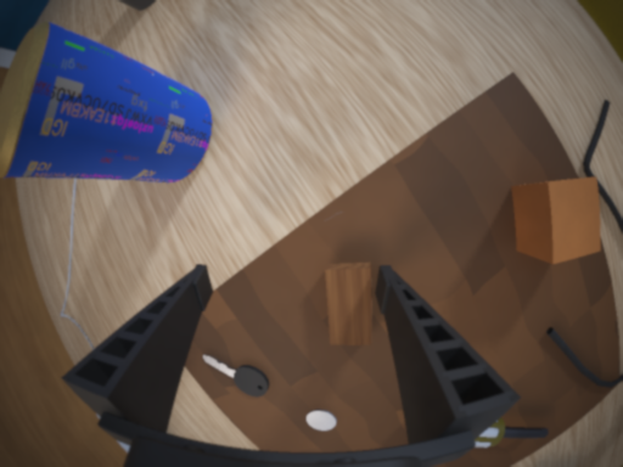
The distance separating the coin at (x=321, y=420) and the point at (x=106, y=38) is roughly 42.7 centimeters.
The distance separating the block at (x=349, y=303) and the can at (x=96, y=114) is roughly 14.3 centimeters.
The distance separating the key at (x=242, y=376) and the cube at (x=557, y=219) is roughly 20.7 centimeters.
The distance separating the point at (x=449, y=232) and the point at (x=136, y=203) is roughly 21.6 centimeters.
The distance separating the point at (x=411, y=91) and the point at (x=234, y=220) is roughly 12.8 centimeters.
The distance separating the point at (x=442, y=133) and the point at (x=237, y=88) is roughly 12.5 centimeters.
